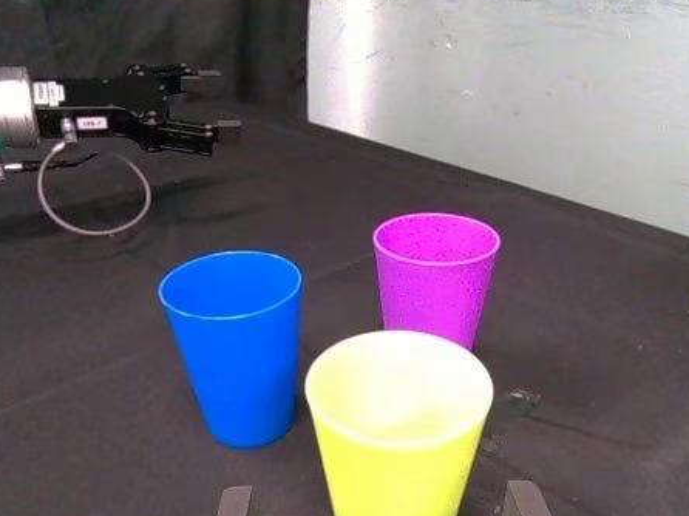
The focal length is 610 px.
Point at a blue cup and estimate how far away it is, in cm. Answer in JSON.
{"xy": [230, 303], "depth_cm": 30.9}
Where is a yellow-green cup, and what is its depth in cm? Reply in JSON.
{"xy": [399, 397], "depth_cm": 23.7}
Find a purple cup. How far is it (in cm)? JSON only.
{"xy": [444, 249], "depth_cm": 34.5}
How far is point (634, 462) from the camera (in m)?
0.287
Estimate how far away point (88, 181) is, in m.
0.637
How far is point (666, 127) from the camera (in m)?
0.721
